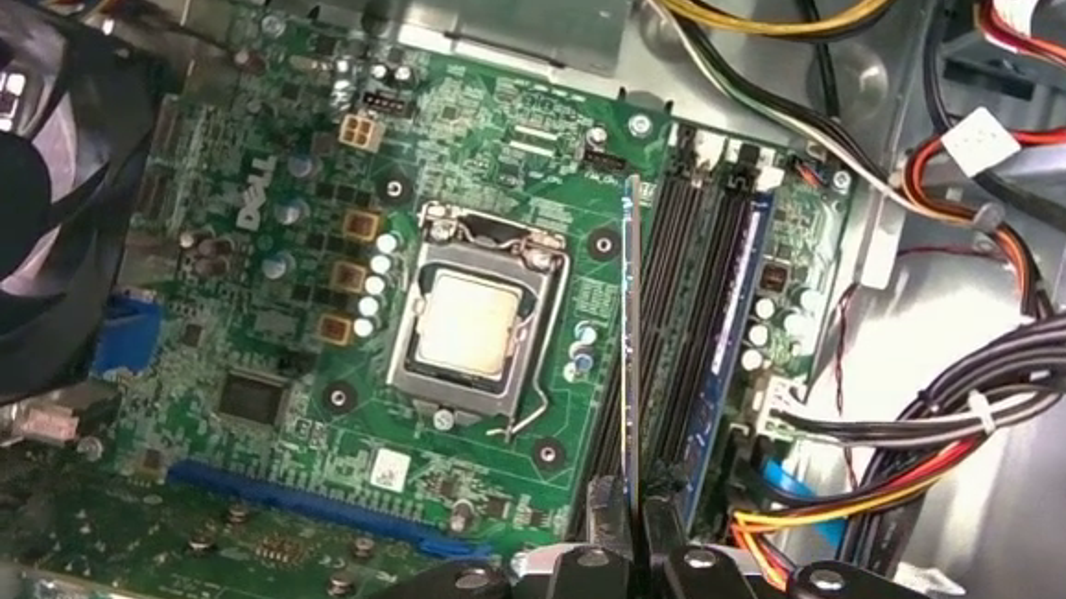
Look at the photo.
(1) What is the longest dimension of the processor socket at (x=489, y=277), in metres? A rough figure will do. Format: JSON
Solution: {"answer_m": 0.07}
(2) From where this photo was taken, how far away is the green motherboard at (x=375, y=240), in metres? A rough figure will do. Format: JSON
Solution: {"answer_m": 0.25}
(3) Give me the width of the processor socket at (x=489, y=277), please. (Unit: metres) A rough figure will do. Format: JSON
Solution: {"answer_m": 0.05}
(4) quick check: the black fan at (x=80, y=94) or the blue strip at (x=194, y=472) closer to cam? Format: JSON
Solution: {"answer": "black fan"}
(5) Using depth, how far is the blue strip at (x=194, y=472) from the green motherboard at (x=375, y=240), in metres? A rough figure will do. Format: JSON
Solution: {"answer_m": 0.10}
